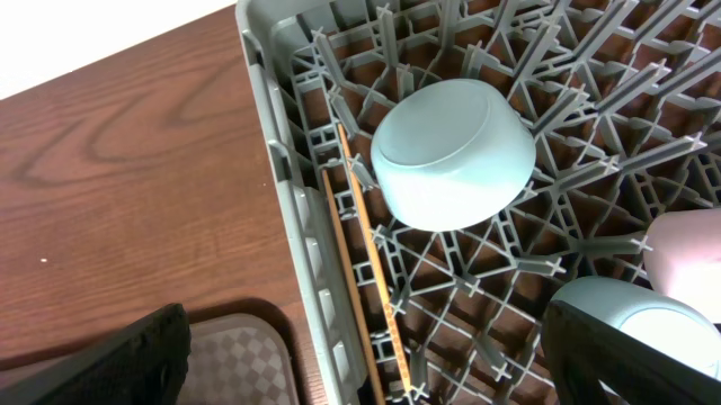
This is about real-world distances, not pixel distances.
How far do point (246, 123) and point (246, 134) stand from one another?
0.040 feet

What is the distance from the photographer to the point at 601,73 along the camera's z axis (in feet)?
1.042

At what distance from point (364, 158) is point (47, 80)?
1.307 ft

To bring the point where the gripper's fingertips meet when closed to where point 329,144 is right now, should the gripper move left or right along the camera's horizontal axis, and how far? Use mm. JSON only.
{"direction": "left", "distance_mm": 26}

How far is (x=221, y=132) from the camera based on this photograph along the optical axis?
1.264 ft

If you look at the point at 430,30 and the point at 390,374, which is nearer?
the point at 390,374

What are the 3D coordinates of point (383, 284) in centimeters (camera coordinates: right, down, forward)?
(2.3, 7.1, 31.4)

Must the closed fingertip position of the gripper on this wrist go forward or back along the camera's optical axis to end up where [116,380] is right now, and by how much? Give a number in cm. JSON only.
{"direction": "back", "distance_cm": 2.6}

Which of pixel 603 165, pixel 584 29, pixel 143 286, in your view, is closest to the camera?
pixel 603 165

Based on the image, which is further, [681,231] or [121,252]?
[121,252]

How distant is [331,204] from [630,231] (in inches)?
9.93

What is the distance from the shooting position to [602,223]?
298 mm

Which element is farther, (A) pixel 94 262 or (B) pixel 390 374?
(A) pixel 94 262

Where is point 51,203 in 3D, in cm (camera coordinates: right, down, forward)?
(-34.5, 0.2, 40.8)

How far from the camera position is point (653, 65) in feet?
0.852

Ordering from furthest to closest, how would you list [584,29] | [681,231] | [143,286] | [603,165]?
[143,286], [584,29], [603,165], [681,231]

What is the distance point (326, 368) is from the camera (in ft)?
0.773

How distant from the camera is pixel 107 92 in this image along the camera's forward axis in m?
0.415

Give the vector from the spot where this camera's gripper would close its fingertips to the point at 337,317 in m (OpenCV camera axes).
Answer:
(-0.014, 0.052, 0.177)

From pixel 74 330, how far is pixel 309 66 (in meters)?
0.368

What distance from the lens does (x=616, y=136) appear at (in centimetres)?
30.5

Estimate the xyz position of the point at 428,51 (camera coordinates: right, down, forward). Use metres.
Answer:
(0.069, -0.145, 0.351)

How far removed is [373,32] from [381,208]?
0.566 feet

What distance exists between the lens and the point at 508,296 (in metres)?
0.304

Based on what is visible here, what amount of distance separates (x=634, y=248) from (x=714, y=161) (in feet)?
0.390

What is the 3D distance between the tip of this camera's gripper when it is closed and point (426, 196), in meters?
0.154

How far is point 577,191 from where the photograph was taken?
30.7 centimetres
